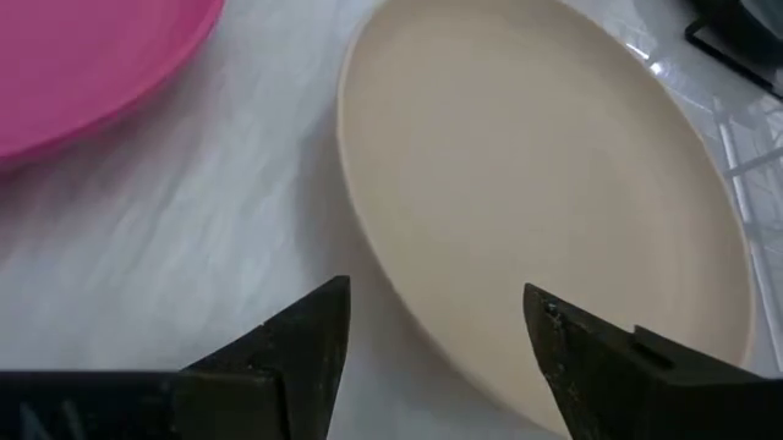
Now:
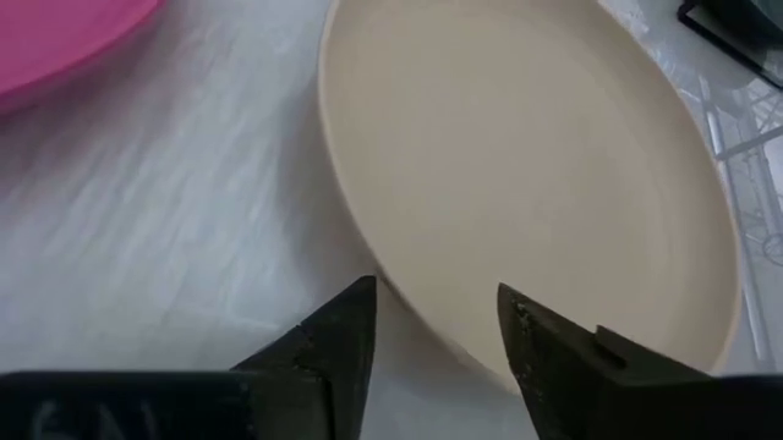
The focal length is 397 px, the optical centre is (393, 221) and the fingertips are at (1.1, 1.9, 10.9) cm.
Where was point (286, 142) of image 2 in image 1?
[307, 172]
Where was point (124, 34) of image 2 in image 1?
[163, 78]
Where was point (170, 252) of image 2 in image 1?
[196, 271]
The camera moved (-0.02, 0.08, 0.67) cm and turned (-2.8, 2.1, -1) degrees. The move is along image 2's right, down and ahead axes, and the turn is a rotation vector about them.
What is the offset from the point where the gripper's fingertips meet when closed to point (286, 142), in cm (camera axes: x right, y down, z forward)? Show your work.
In image 1: (307, 172)
Lens distortion: small
Without the rotation = (307, 172) rotated by (2.8, -2.1, 1) degrees = (292, 150)
Shift in y = 150 - 142 = 8 px, too small to triangulate
Depth ≈ 13.7 cm
Right of the camera = (x - centre x) × depth / focal length = (286 - 393) × 13.7 / 397 = -3.7 cm
Down from the camera = (y - centre y) × depth / focal length = (142 - 221) × 13.7 / 397 = -2.7 cm
From the fingertips = (right, down, depth) - fingertips = (-3.7, -2.7, 13.7) - (1.1, 1.9, 10.9) = (-4.8, -4.6, 2.8) cm
Between the fingers? no
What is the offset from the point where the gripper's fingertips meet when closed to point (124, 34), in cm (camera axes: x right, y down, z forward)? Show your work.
In image 1: (163, 78)
Lens distortion: small
Without the rotation = (163, 78) rotated by (2.8, -2.1, 1) degrees = (141, 48)
Shift in x = 141 - 124 = 17 px
Pixels from centre = 141 - 393 = -252 px
Depth = (focal length × move right - pixels from centre × move ahead) / shift = (397 × (-0.02) - (-252) × 0.67) / 17 = (-7.94 - (-168.84)) / 17 = 160.9 / 17 = 9.5 cm
Right of the camera = (x - centre x) × depth / focal length = (124 - 393) × 9.5 / 397 = -6.4 cm
Down from the camera = (y - centre y) × depth / focal length = (34 - 221) × 9.5 / 397 = -4.5 cm
From the fingertips = (right, down, depth) - fingertips = (-6.4, -4.5, 9.5) - (1.1, 1.9, 10.9) = (-7.5, -6.4, -1.4) cm
Between the fingers? no
